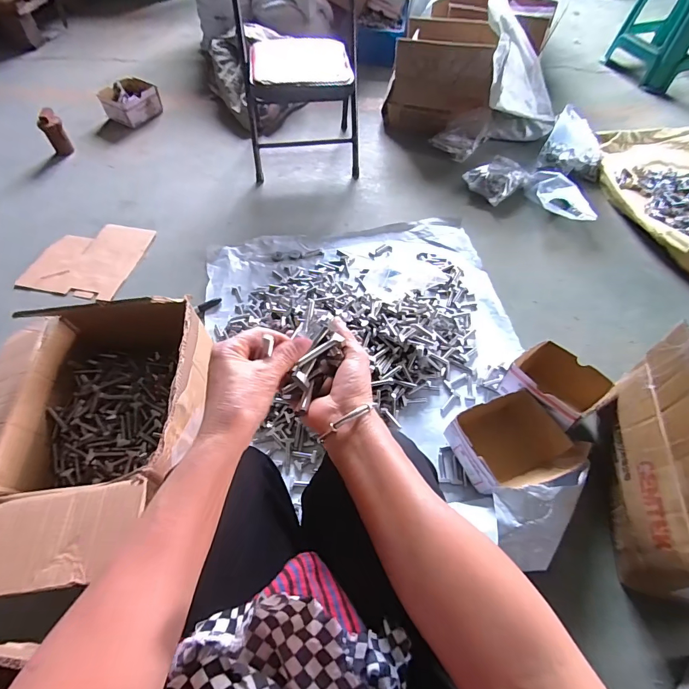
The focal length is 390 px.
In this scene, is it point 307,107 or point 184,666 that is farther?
point 307,107

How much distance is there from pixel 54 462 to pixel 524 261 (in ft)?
3.674

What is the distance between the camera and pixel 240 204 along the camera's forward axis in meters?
1.158

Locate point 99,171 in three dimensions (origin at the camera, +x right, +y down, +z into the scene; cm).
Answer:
(-80.6, -56.7, 126.9)

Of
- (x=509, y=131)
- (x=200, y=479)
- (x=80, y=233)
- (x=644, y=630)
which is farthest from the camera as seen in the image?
(x=509, y=131)

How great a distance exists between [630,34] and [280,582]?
230.5 centimetres

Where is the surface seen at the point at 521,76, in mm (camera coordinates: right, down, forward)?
(557, -842, 1212)

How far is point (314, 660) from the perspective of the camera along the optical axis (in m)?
0.256

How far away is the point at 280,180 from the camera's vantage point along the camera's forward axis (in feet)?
4.066

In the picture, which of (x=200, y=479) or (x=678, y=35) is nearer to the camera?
(x=200, y=479)

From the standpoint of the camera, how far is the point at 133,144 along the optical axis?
1.392 meters

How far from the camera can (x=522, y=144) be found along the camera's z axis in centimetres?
133.0

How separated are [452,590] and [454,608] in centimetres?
1.1

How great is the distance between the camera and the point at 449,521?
0.286m

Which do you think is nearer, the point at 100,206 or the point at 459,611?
the point at 459,611

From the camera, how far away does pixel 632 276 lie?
0.924 m

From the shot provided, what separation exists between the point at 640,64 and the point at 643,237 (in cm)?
107.6

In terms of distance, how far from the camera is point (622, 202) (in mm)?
1131

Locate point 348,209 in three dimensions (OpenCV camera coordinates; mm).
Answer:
(11, -394, 1123)

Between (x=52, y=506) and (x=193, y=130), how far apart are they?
4.468ft

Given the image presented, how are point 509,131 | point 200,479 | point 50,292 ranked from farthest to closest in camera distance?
point 509,131 → point 50,292 → point 200,479

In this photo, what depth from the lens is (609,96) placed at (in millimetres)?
1601

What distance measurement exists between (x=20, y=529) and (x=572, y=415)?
833mm
